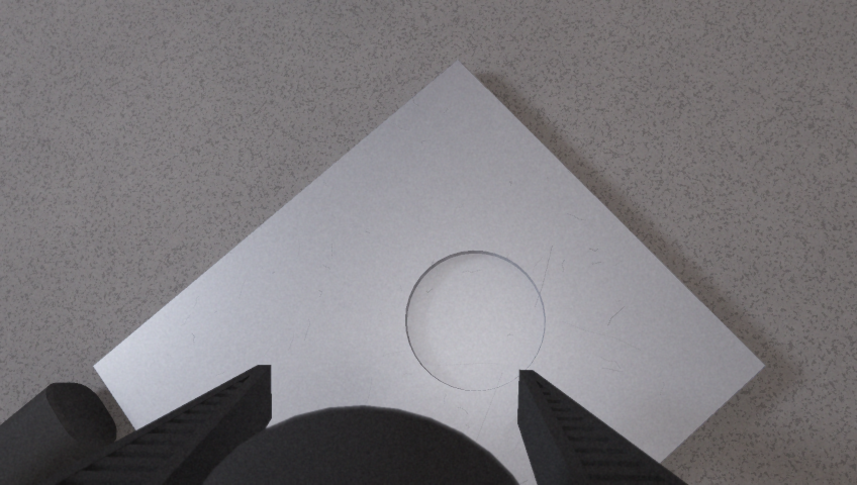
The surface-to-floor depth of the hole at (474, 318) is 0.6 cm.
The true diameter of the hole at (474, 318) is 4.9 cm.
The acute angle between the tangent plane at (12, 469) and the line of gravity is 85 degrees.
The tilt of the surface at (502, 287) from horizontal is 0 degrees.
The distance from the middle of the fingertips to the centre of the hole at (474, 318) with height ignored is 3.4 cm.
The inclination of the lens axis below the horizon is 76 degrees.
